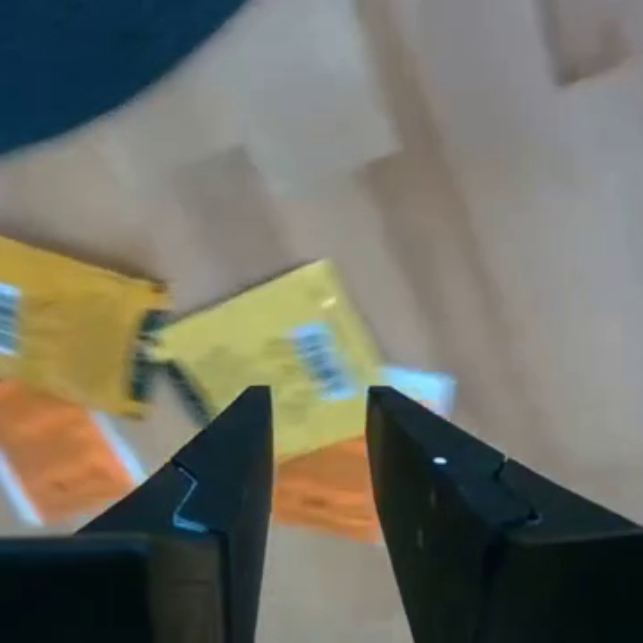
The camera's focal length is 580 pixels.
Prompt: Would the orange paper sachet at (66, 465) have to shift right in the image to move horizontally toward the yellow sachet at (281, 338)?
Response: Yes

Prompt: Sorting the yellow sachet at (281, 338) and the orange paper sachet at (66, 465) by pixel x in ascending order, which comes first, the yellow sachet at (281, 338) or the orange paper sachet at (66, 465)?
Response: The orange paper sachet

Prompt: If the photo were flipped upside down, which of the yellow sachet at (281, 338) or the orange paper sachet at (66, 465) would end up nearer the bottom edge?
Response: The yellow sachet

